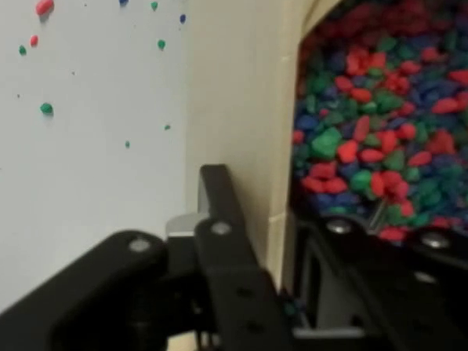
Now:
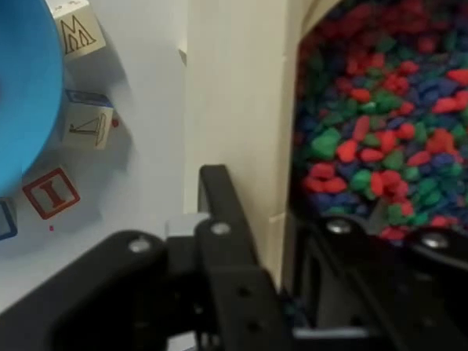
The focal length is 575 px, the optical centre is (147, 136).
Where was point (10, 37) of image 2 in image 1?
out of view
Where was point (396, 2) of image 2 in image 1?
moved
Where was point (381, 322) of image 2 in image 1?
on the gripper
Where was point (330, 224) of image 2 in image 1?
on the gripper
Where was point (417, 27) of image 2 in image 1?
moved
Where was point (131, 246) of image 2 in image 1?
on the gripper
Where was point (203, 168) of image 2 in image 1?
on the gripper
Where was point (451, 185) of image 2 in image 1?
moved
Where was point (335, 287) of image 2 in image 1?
on the gripper
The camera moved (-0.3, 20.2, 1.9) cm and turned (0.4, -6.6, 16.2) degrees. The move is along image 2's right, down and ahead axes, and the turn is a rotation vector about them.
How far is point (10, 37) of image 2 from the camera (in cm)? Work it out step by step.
Match in image 1: out of view, so can't triangulate
Depth ~ 36.1 cm
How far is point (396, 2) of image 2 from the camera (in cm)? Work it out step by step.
Match in image 1: it moved, so can't triangulate
Depth ~ 17.2 cm
